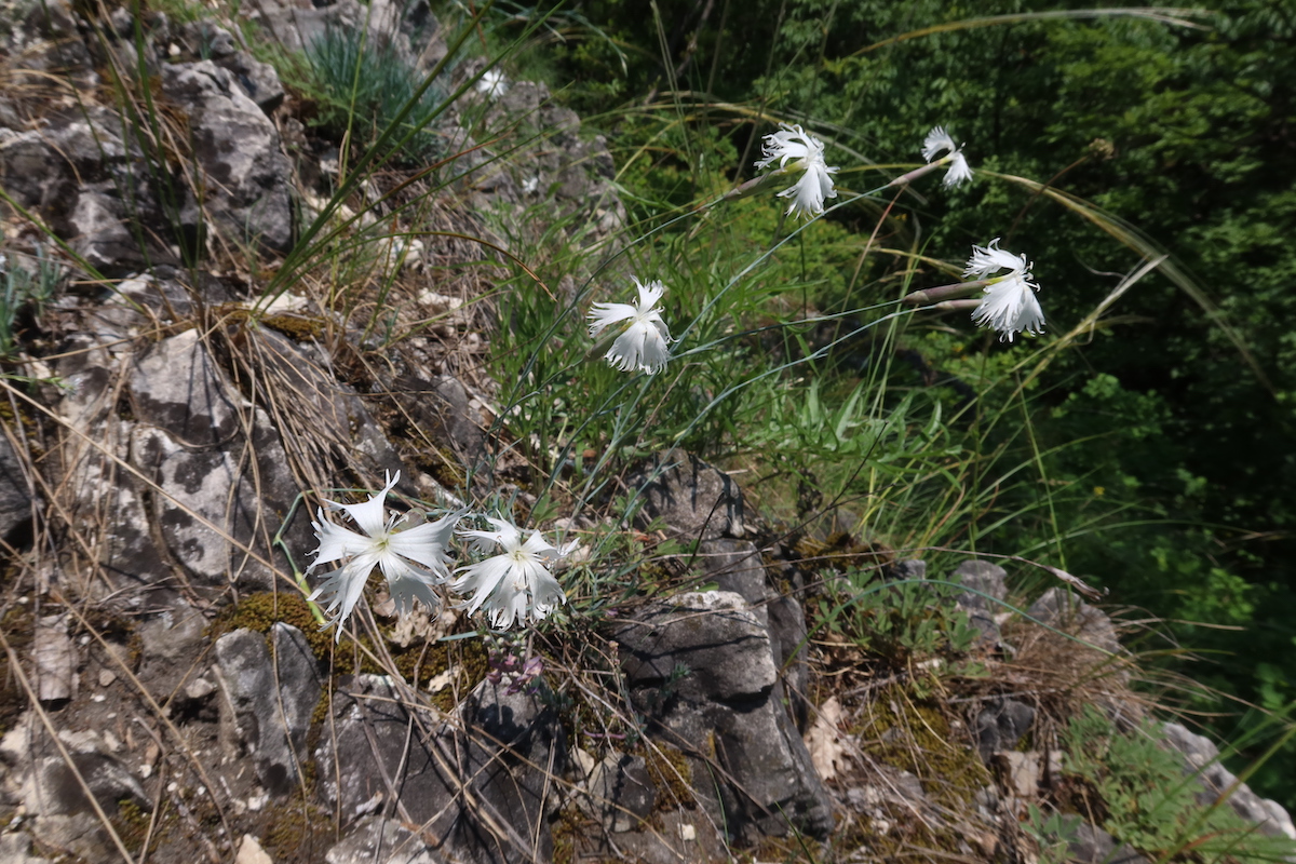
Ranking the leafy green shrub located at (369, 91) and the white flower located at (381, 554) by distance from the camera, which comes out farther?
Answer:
leafy green shrub
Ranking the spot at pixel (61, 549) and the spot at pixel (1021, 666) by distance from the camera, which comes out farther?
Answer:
spot at pixel (1021, 666)
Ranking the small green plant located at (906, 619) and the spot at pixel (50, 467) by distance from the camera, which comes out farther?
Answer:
small green plant located at (906, 619)
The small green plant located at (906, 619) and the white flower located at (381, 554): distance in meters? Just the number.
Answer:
0.173
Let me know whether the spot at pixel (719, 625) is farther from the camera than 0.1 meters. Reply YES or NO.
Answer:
YES
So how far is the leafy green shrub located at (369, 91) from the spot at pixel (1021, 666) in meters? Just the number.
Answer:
0.347
